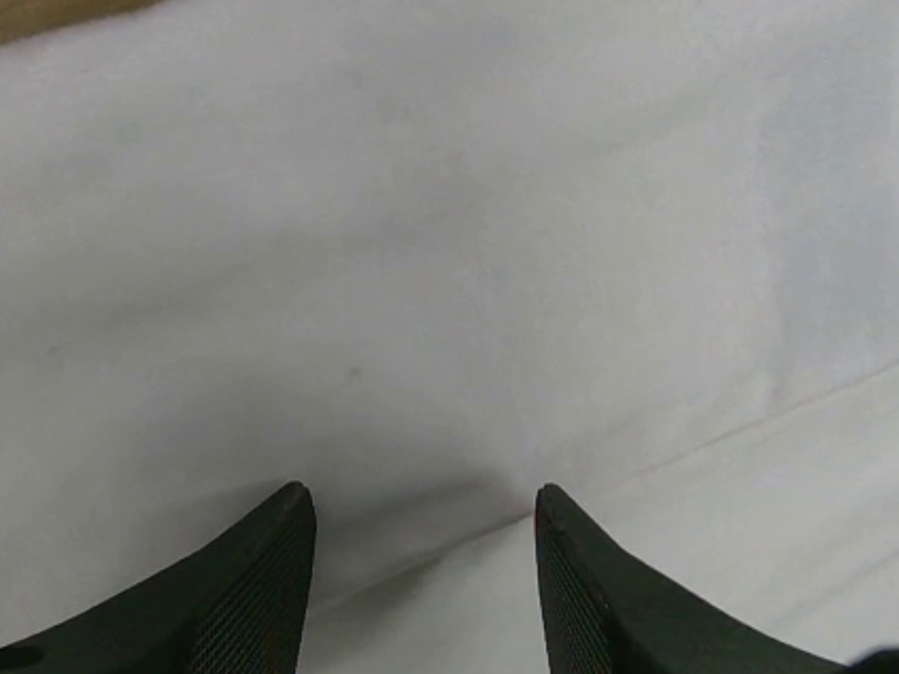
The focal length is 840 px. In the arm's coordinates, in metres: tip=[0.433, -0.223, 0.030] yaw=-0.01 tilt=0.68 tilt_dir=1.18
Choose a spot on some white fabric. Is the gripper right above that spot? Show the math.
White fabric: pixel (691, 200)
Where the gripper would land: (406, 484)
Gap right in the image ~ 0.055 m
Gap up in the image ~ 0.052 m
Image right, in the arm's axes = (cos(yaw), sin(yaw)) = (cos(-0.01), sin(-0.01)) = (1.000, -0.010)
Image up, in the arm's axes = (-sin(yaw), cos(yaw)) = (0.010, 1.000)
Move = gap right * image right + gap up * image up = 0.055 * (1.000, -0.010) + 0.052 * (0.010, 1.000) = (0.056, 0.051) m
Goal = tip + move = (0.433, -0.223) + (0.056, 0.051) = (0.489, -0.172) m
Length of the move = sqrt(0.056**2 + 0.051**2) = 0.076 m
Lined up (within 0.02 m)? 0.076 >= 0.02, so no
